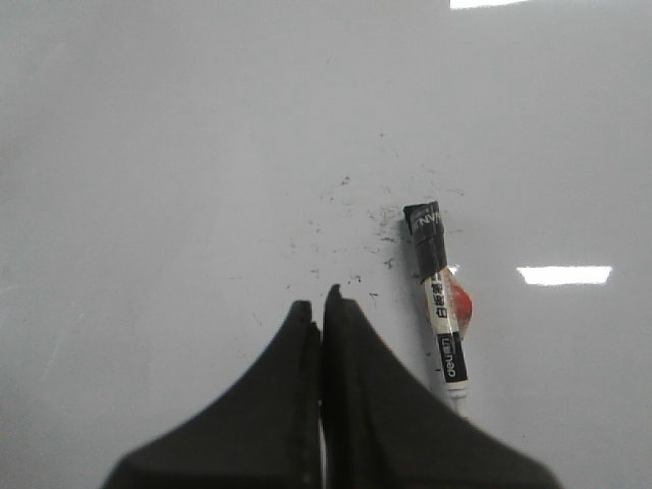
dist the spot at pixel (x=15, y=413) to the spot at pixel (x=335, y=16) (centimetres): 36.0
3D distance between the spot at pixel (x=77, y=28) and the spot at pixel (x=475, y=163) (centimetres): 32.1
the spot at pixel (x=460, y=165) range from camera (centimetres): 34.0
the spot at pixel (x=475, y=163) distance to camera (centimetres): 33.9
the spot at pixel (x=77, y=28) z-depth (centimetres): 39.5
closer to viewer the spot at pixel (x=405, y=408) vs the spot at pixel (x=335, y=16): spot at pixel (x=405, y=408)
sensor-to-spot at pixel (x=603, y=75) distance (centimetres): 33.8
